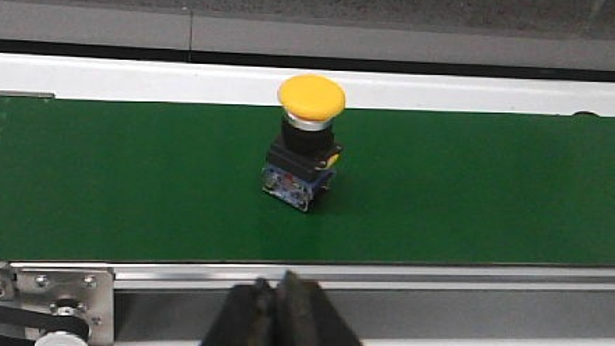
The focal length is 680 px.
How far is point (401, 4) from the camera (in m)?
0.62
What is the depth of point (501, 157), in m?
0.47
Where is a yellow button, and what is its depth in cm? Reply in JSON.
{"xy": [308, 96], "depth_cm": 36.8}
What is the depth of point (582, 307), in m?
0.46
